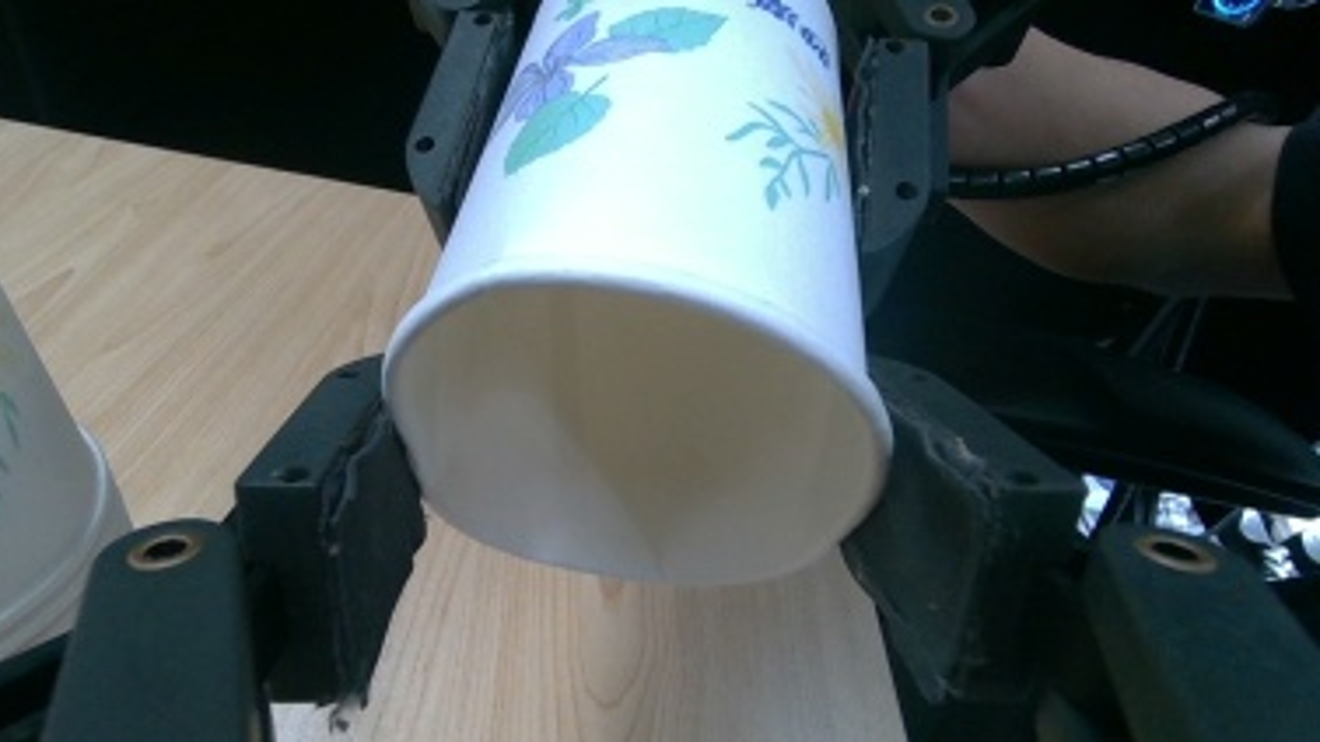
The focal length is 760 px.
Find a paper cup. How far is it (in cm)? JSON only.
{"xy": [635, 404], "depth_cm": 8.2}
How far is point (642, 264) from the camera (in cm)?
6.9
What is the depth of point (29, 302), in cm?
34.9
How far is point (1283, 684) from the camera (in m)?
0.054
